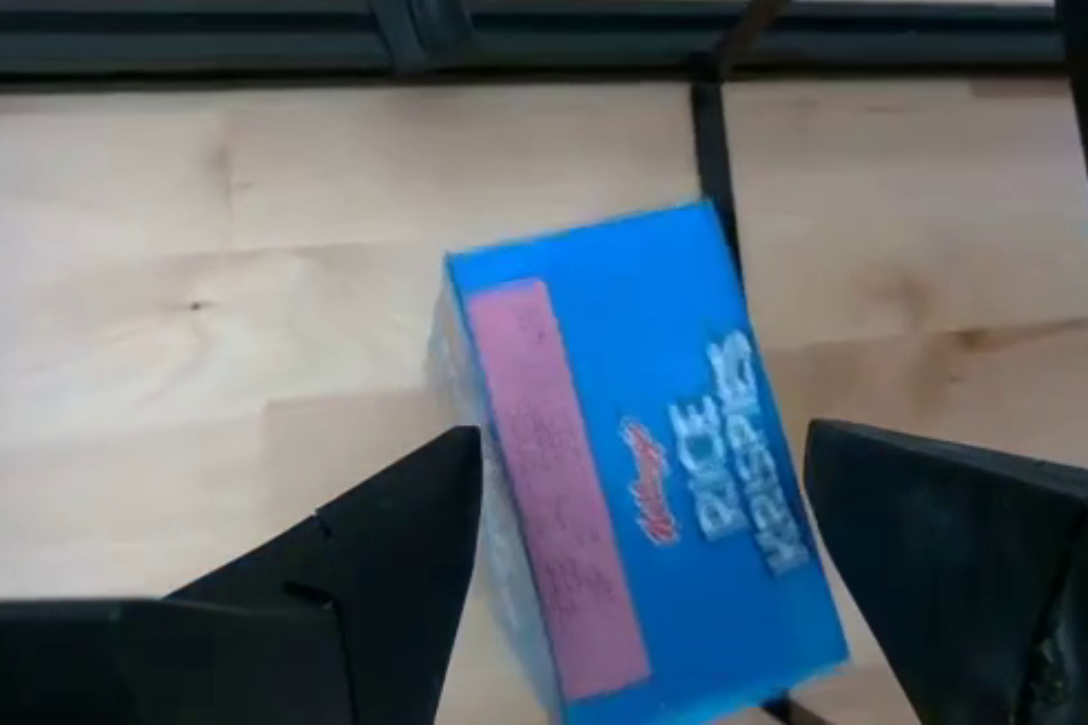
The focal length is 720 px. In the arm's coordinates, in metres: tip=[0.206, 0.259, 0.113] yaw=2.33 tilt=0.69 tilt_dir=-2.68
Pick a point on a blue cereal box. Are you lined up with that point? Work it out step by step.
Blue cereal box: at (670, 621)
Where the gripper would land if lowered straight down: (642, 458)
Gap right in the image ≈ 0.001 m
Gap up in the image ≈ -0.023 m
Image right, in the arm's axes = (cos(yaw), sin(yaw)) = (cos(2.33), sin(2.33)) = (-0.688, 0.725)
Image up, in the arm's axes = (-sin(yaw), cos(yaw)) = (-0.725, -0.688)
Move = gap right · image right + gap up · image up = 0.001 · (-0.688, 0.725) + (-0.023) · (-0.725, -0.688) = (0.016, 0.017) m
Target = tip + move = (0.206, 0.259) + (0.016, 0.017) = (0.222, 0.276) m
Distance to move = √(0.016² + 0.017²) = 0.023 m
Lined up (within 0.02 m)? 0.023 ≥ 0.02, so no
